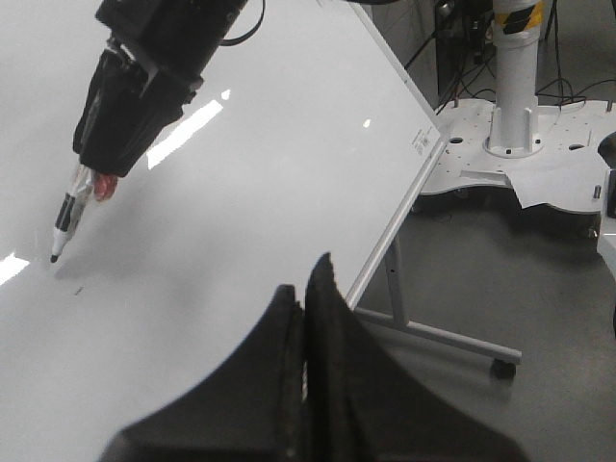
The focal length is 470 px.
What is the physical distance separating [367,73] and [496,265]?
3.673 ft

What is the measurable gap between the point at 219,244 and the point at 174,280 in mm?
55

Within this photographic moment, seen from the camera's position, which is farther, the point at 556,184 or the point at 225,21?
the point at 556,184

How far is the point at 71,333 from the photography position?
14.30 inches

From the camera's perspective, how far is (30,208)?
370mm

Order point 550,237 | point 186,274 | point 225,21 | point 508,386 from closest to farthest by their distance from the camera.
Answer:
point 225,21
point 186,274
point 508,386
point 550,237

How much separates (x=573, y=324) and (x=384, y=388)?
148.4 cm

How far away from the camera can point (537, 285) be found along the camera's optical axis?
1473mm

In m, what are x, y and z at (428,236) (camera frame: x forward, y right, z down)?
(1.757, 0.446, 0.099)

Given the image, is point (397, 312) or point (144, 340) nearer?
point (144, 340)

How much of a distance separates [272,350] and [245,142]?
0.425 meters

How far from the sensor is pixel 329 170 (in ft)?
1.874

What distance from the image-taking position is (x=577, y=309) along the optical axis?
54.04 inches

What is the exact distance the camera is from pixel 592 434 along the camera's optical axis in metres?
1.091

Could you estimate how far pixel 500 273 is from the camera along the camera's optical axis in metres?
1.539

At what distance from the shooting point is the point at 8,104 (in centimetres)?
37.8

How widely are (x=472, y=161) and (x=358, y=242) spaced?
142.0 cm

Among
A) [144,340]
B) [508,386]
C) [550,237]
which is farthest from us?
[550,237]

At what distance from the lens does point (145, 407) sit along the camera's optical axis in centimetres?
38.0

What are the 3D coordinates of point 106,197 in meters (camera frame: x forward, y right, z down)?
(0.342, -0.146, -0.009)

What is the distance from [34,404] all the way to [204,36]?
11.03 inches

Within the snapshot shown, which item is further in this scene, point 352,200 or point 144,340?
point 352,200

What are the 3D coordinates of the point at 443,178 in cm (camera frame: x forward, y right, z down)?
(183.2, 52.1, -12.1)
